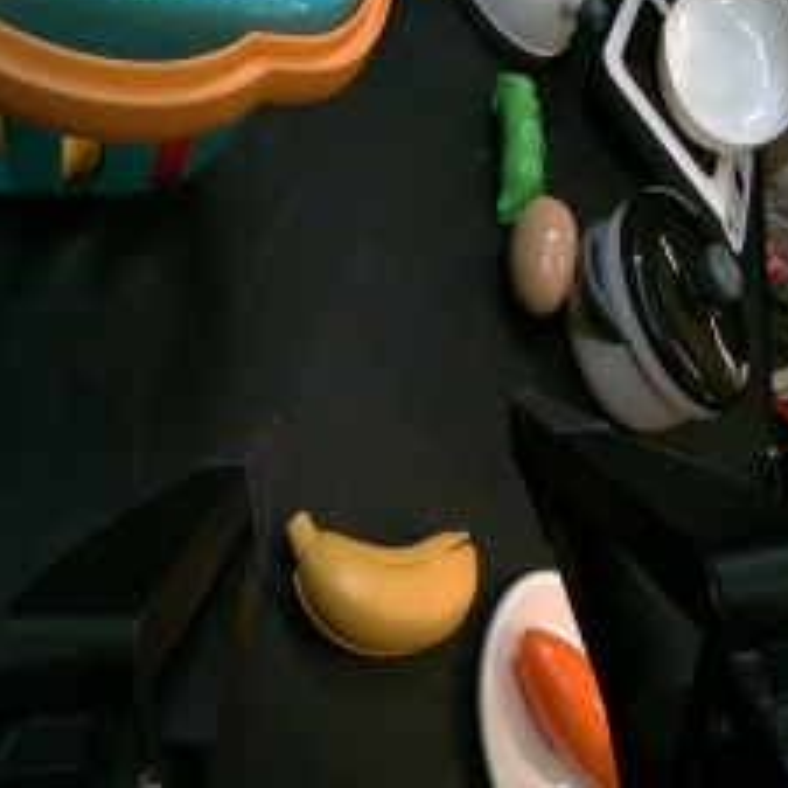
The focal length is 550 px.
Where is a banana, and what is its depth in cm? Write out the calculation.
Pixel: (386, 583)
Opposite edges: (296, 580), (474, 600)
Span in pixels = sqrt((474 - 296)**2 + (600 - 580)**2) = 179 px
True span ~ 10.2 cm
Distance = focal length * true span / span in pixels = 550 * 10.2 / 179 = 31.3 cm
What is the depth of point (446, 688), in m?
0.33
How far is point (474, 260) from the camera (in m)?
0.43
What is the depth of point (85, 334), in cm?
28.6
